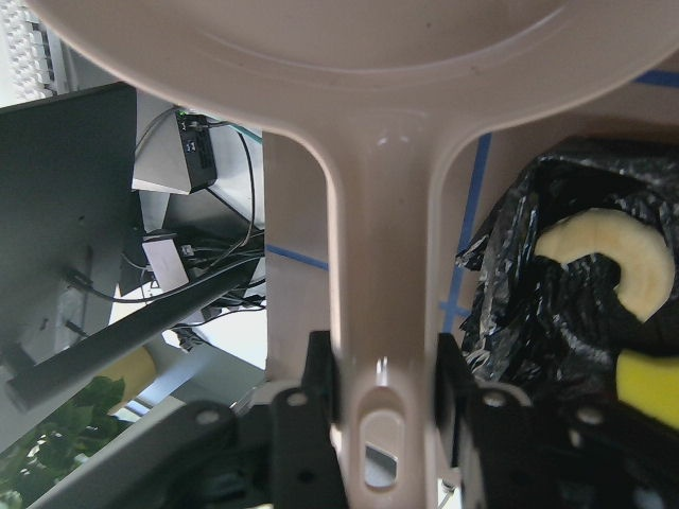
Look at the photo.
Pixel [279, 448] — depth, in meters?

It's about 0.090 m away.

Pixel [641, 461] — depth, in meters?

It's about 0.090 m away.

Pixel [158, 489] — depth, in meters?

It's about 0.086 m away.

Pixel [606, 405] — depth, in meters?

It's about 0.104 m away.

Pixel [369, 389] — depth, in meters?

It's about 0.136 m away.

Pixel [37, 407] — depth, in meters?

It's about 0.608 m away.

